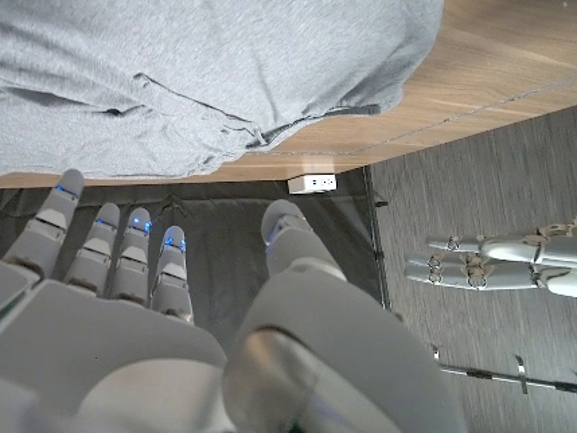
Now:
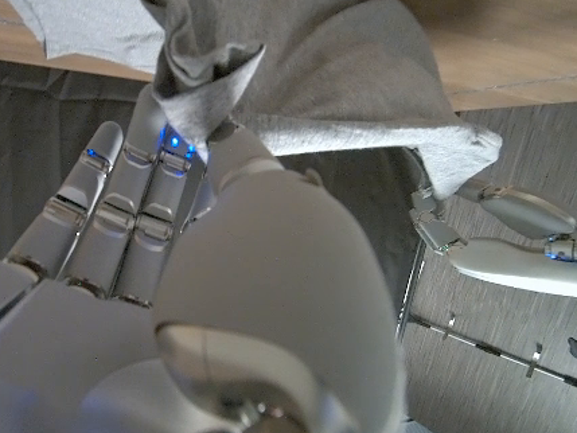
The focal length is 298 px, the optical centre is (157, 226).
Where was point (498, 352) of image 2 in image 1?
[488, 375]
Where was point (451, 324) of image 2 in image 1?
[437, 358]
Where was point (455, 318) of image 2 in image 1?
[438, 350]
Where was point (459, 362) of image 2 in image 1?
[461, 396]
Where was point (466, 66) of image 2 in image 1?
[361, 127]
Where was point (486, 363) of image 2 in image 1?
[484, 391]
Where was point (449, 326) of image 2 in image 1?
[436, 359]
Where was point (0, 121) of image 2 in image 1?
out of view
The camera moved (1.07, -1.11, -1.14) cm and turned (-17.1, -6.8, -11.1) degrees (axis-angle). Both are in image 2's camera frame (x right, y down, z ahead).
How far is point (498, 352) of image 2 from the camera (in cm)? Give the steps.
Match in image 1: (488, 375)
Lens distortion: small, but non-square pixels can throw off triangulation
Depth by eye ≈ 141.8 cm
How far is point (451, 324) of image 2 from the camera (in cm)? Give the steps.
Match in image 1: (437, 358)
Lens distortion: small, but non-square pixels can throw off triangulation
Depth by eye ≈ 155.6 cm
